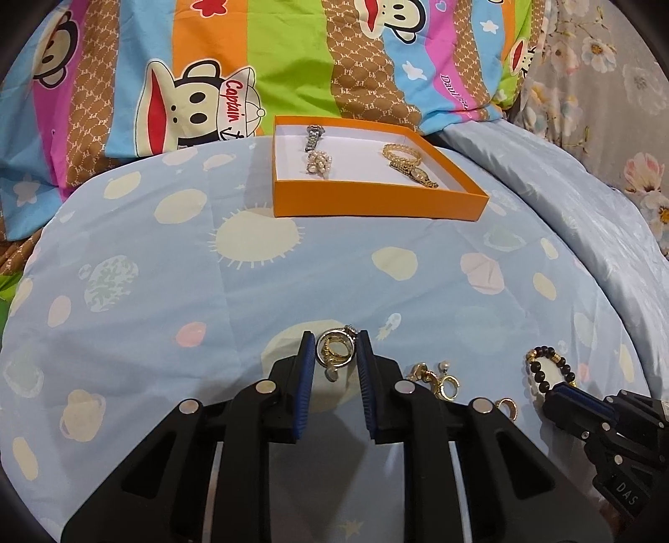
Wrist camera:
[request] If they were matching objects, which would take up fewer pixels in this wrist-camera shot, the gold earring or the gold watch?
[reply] The gold watch.
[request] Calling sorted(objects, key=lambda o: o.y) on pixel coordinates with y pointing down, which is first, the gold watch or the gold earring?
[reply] The gold watch.
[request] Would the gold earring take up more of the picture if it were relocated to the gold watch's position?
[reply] No.
